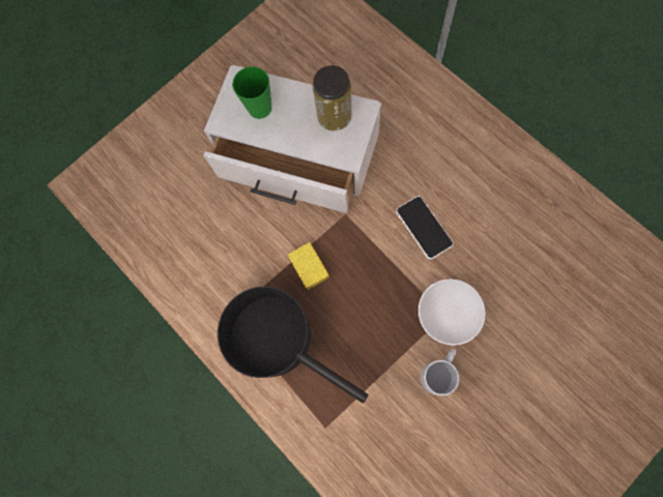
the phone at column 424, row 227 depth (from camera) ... 4.2 feet.
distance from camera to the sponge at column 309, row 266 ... 4.0 feet.
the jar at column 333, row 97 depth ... 3.4 feet.
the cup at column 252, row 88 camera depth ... 3.9 feet.
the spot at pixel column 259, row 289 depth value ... 3.8 feet.
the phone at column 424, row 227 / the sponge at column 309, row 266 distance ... 1.0 feet.
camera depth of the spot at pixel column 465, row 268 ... 4.1 feet.
